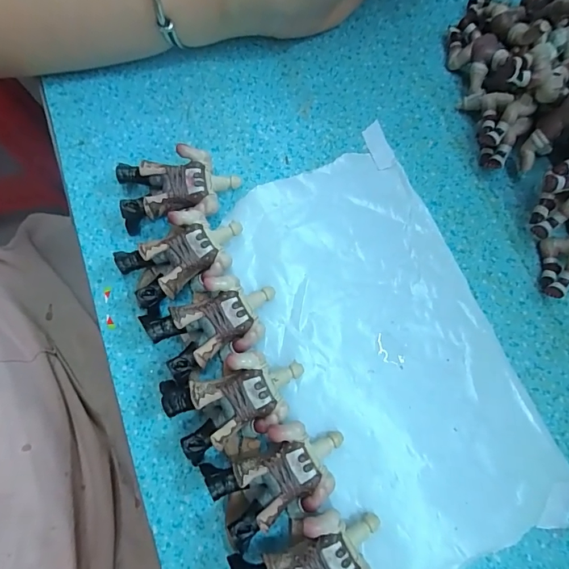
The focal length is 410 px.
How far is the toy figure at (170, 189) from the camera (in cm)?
21.3
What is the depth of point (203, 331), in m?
0.182
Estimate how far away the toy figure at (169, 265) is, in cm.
20.3
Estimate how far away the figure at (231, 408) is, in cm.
18.5
